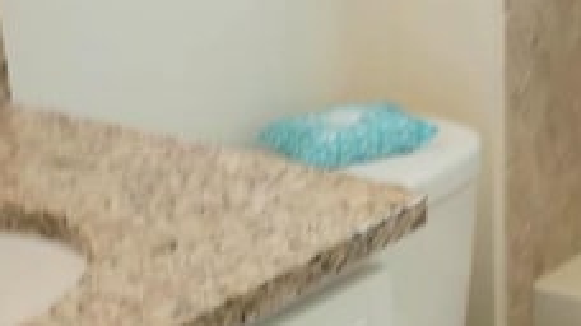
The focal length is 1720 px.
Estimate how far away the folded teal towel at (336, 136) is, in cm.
209.8
